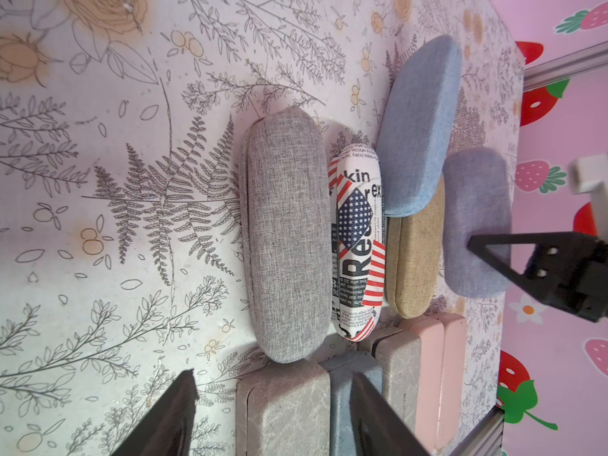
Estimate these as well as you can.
Q1. Distance between the spot at pixel (68, 303) and the blue case at (417, 127) please
Roughly is fine. Use a full sentence.
A1. The estimated distance from the blue case at (417, 127) to the spot at pixel (68, 303) is 28 cm.

Q2. I'd like the distance from the camera to the blue case at (417, 127). Roughly is fine. Use a full sentence.
A2. Along the camera's viewing axis, the blue case at (417, 127) is 24 cm out.

Q3. The spot at pixel (486, 413) is how far from the camera? Roughly is fine. Use a full sentence.
A3. Relative to the camera, the spot at pixel (486, 413) sits at a depth of 56 cm.

Q4. Measure the spot at pixel (170, 179) to the spot at pixel (138, 217), straight line. Roughly is fine. Use a full sentence.
A4. The distance from the spot at pixel (170, 179) to the spot at pixel (138, 217) is 3 cm.

Q5. Tell me how far it is between the spot at pixel (124, 165) and the spot at pixel (153, 385). Roughly is fine. Use a full sentence.
A5. In the real scene, the spot at pixel (124, 165) and the spot at pixel (153, 385) are separated by 12 cm, point to point.

Q6. the depth at the spot at pixel (153, 385)? Roughly is fine. Use a full sentence.
A6. The estimated depth of the spot at pixel (153, 385) from the camera is 15 cm.

